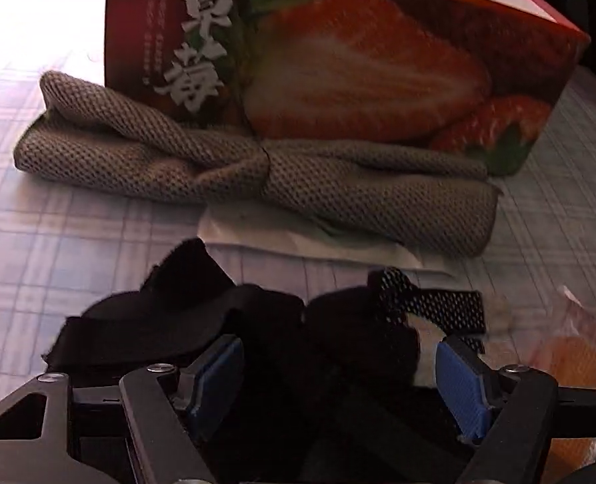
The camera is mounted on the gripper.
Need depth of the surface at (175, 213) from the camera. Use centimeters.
28.2 cm
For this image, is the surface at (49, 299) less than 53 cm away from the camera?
yes
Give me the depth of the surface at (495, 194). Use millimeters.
283 mm
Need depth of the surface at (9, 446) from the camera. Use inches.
2.6 in
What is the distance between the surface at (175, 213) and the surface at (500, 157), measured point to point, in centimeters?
23.4 cm
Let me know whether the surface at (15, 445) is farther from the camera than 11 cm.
no
